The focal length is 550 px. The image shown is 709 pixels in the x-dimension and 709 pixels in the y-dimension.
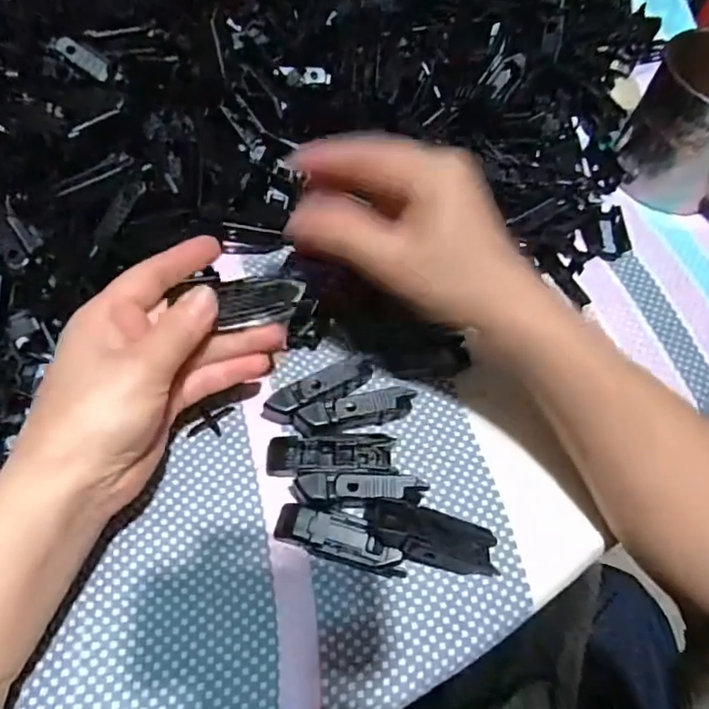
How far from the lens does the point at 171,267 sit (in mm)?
261

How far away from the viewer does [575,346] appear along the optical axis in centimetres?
24.9

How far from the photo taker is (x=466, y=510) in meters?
0.29

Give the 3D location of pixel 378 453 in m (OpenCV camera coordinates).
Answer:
(0.013, 0.054, 0.297)

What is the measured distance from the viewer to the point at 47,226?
32.3 centimetres

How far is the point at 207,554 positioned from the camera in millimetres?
271

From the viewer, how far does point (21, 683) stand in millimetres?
237

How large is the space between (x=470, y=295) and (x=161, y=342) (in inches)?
5.33

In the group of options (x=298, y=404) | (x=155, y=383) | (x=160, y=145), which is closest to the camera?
(x=155, y=383)

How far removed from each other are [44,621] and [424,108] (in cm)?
37.0

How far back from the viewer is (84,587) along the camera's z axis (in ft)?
0.85

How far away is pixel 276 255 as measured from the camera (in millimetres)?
370

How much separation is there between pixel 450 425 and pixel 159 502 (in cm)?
16.3

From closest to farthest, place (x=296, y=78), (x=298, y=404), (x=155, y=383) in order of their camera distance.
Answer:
1. (x=155, y=383)
2. (x=298, y=404)
3. (x=296, y=78)

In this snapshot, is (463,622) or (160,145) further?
(160,145)

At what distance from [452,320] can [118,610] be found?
8.12 inches

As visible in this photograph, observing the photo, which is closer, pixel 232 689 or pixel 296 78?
pixel 232 689

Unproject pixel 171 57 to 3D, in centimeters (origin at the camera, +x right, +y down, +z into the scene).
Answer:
(-11.9, -19.3, 35.5)

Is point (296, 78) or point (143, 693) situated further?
point (296, 78)

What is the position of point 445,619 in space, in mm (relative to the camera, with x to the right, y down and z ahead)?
(44, 127, 261)

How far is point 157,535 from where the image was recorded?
0.899 ft

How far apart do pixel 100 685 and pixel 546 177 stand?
1.347 feet

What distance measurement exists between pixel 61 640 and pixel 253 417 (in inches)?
5.32
